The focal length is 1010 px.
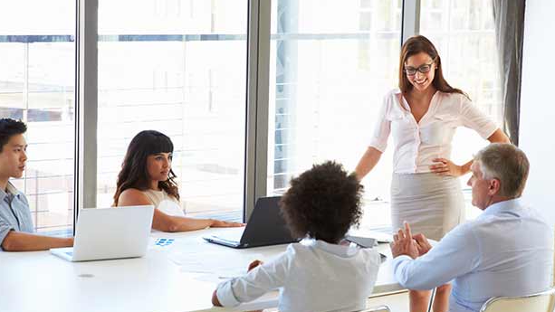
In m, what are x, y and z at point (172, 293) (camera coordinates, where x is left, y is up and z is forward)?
(0.32, -0.42, 3.05)

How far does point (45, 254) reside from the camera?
349 centimetres

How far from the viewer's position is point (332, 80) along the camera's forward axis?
5594mm

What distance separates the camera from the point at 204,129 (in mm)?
5138

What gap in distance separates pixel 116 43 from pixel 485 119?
5.70 ft

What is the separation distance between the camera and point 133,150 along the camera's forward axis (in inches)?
159

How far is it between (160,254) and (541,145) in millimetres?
3413

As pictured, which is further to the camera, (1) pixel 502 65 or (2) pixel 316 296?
(1) pixel 502 65

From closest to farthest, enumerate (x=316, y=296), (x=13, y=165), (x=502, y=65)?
(x=316, y=296), (x=13, y=165), (x=502, y=65)

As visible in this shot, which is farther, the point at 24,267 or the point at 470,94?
the point at 470,94

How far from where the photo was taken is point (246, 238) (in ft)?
12.1

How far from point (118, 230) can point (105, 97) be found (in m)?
1.42

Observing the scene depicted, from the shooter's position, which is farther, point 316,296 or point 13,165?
point 13,165

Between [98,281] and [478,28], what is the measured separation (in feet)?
12.8

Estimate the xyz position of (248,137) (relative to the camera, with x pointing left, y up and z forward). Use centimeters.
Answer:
(15, 9, 522)

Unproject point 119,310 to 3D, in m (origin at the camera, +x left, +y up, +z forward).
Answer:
(0.45, -0.44, 2.85)

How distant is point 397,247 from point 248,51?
198 cm

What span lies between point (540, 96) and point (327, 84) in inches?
60.0

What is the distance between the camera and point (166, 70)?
4920 mm

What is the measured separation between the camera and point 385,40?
588cm

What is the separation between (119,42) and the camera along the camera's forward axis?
4.71 metres

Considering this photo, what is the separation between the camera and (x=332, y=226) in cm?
290

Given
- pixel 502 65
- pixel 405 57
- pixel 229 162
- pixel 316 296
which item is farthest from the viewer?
pixel 502 65
